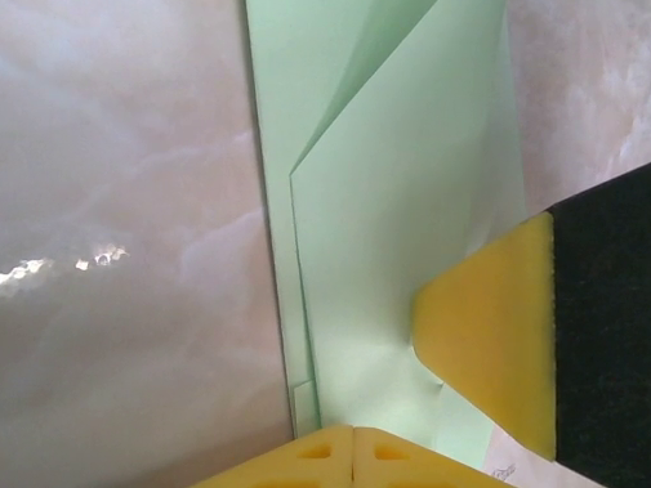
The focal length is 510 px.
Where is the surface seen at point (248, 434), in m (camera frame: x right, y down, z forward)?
(-0.013, 0.032, 0.085)

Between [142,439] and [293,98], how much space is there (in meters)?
0.06

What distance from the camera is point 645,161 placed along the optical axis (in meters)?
0.23

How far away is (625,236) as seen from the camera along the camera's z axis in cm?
5.9

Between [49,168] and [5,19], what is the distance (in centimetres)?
1.8

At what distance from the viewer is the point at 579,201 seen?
64mm

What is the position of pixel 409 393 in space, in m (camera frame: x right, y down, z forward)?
(0.019, 0.033, 0.111)

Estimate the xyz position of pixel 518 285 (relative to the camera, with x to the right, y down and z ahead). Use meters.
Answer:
(0.027, 0.006, 0.070)

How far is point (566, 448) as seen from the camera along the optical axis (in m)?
0.06

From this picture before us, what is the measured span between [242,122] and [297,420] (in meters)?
0.05

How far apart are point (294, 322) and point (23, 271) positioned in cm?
4.4

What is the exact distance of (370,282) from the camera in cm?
10.4

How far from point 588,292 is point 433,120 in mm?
68

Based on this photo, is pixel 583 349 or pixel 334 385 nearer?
pixel 583 349

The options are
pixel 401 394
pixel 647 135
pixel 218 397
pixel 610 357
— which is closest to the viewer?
pixel 610 357

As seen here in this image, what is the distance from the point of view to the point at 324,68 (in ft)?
0.32

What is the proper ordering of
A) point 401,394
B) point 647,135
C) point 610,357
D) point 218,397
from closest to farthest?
point 610,357
point 218,397
point 401,394
point 647,135

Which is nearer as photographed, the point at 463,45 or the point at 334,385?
the point at 334,385

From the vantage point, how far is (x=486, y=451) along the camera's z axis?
0.13 m

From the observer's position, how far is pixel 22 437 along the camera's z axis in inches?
2.53

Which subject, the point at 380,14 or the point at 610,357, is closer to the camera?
the point at 610,357

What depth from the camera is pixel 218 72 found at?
0.279ft

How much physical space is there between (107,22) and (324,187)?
0.04 meters
